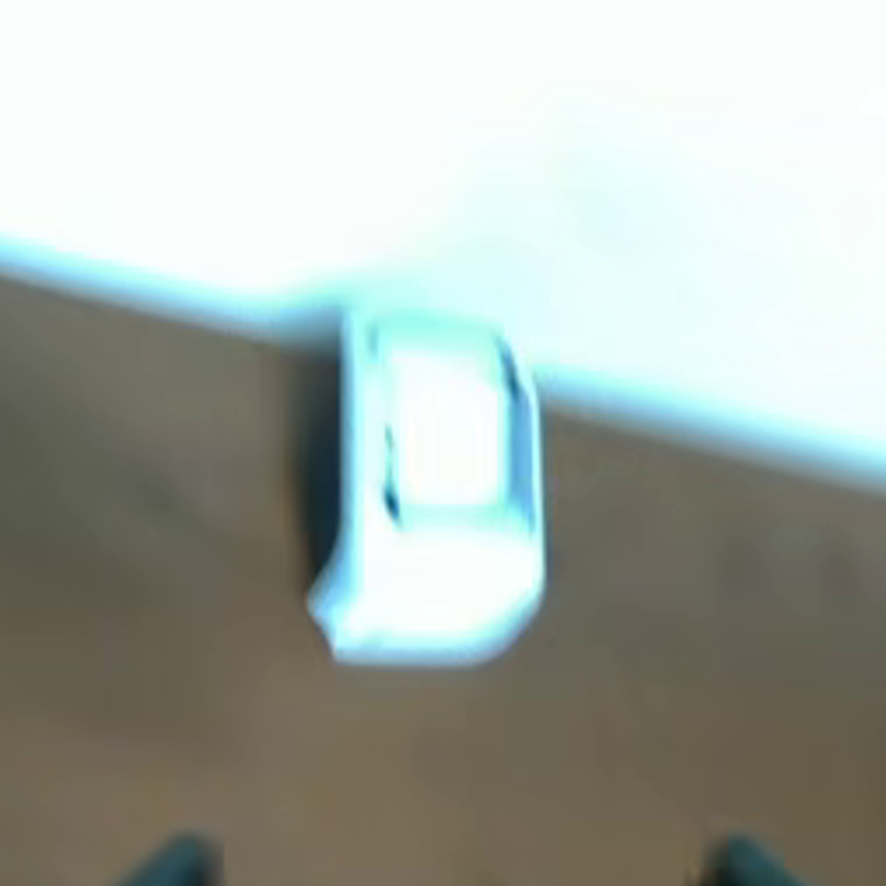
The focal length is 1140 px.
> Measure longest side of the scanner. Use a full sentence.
The true length of the scanner, not its pixel size, is 0.152 m.
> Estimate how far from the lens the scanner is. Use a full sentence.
The photo places the scanner at a depth of 0.458 m.
